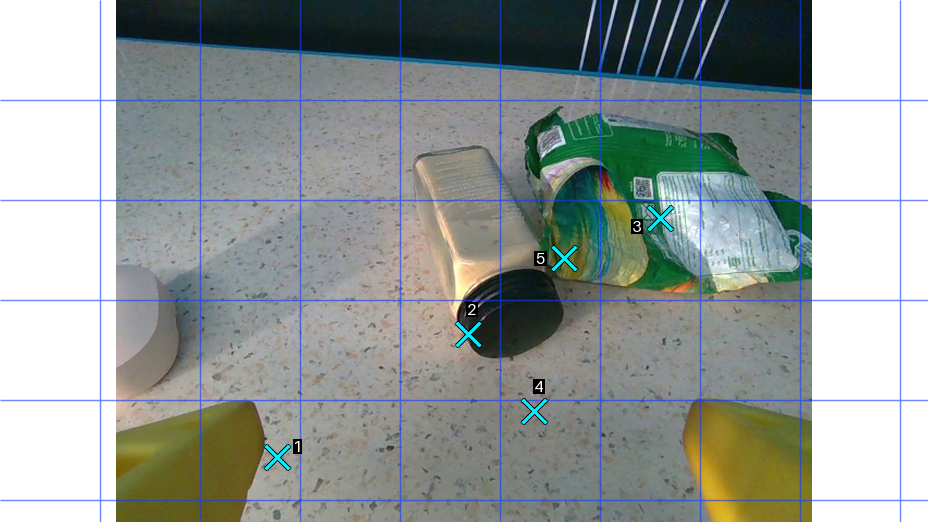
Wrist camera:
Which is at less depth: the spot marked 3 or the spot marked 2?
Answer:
Looks like the spot marked 2.
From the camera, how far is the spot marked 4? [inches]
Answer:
The camera is 6.8 in from the spot marked 4.
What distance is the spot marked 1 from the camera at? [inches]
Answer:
The camera is 6.3 in from the spot marked 1.
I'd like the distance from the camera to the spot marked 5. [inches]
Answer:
The camera is 7.1 in from the spot marked 5.
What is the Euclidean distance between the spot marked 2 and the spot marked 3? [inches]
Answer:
About 4.9 in.
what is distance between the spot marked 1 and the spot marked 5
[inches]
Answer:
Best guess: 5.4 in.
